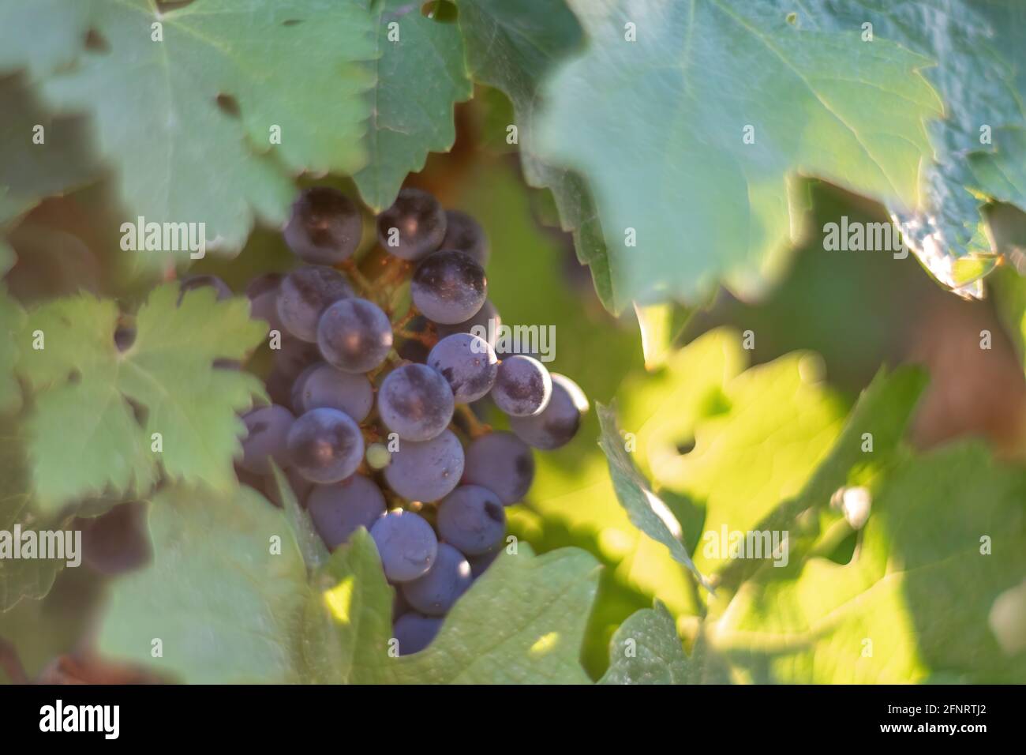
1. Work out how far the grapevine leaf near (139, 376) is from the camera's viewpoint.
25 cm
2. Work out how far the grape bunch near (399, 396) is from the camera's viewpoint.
27 cm
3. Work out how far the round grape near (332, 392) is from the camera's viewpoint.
27 cm
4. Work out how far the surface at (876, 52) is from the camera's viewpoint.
25 cm
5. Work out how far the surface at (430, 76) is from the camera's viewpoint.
26 cm
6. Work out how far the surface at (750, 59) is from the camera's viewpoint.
25 cm
